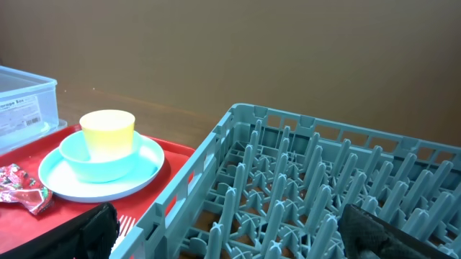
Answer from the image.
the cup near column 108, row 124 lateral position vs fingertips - 19.0 cm to the left
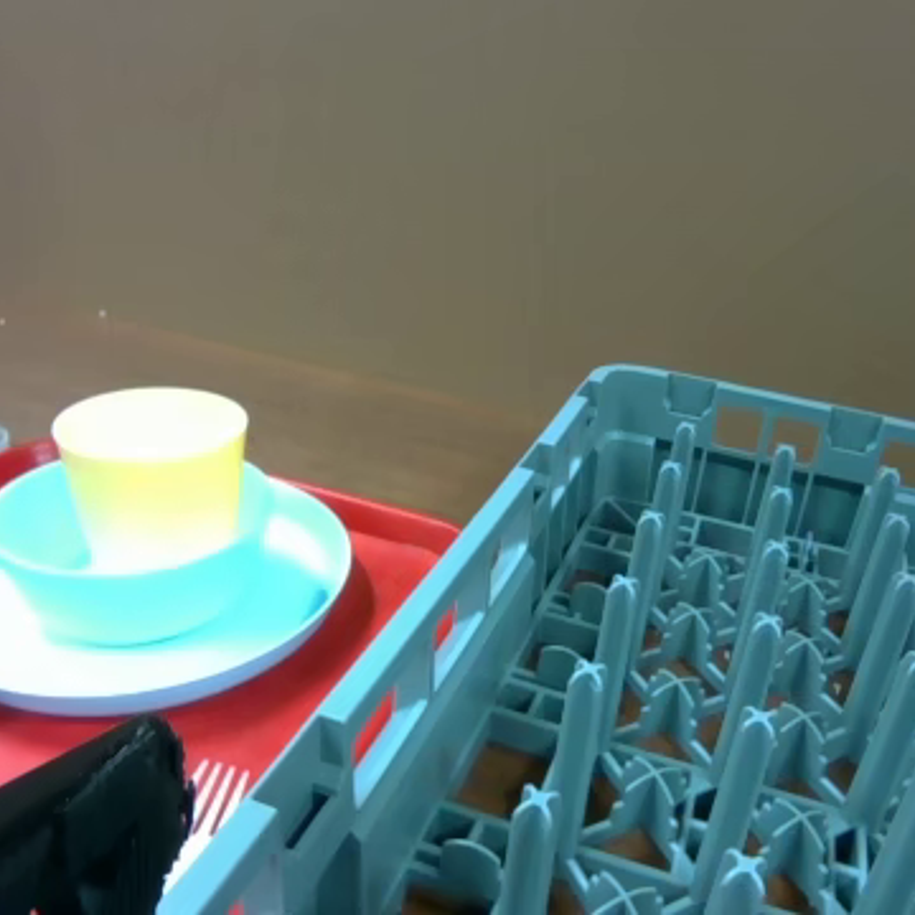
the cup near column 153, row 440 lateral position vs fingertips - 19.0 cm to the left
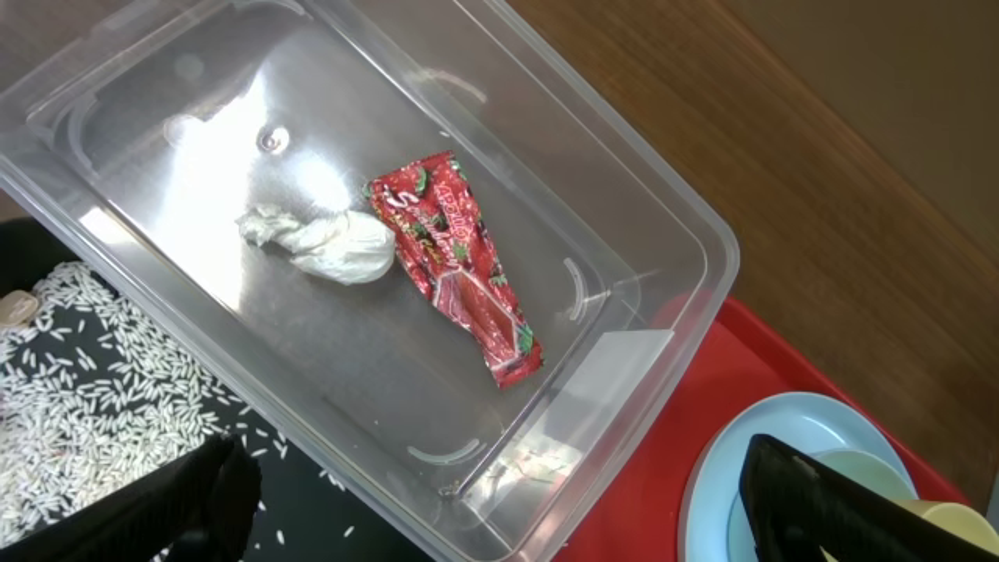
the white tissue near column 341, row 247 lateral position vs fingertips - 7.7 cm to the left
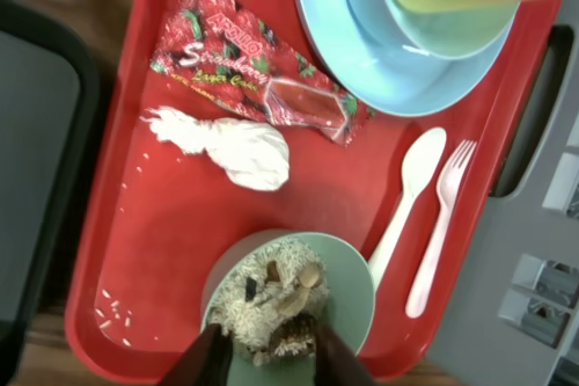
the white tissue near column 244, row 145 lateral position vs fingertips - 1.5 cm to the left
